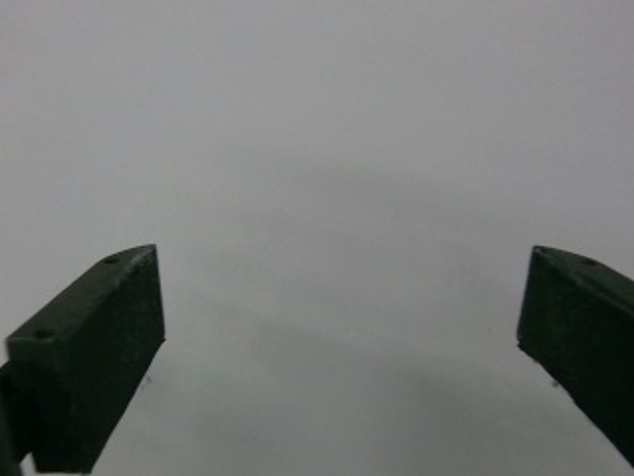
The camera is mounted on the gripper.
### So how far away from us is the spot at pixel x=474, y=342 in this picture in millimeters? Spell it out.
One hundred thirty-one millimetres

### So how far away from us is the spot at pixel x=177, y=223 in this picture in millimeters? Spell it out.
One hundred forty-nine millimetres

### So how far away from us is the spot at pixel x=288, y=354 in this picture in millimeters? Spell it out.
One hundred twenty-five millimetres

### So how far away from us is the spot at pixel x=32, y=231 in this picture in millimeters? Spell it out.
One hundred forty-four millimetres

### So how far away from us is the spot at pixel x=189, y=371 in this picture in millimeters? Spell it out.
One hundred twenty-one millimetres

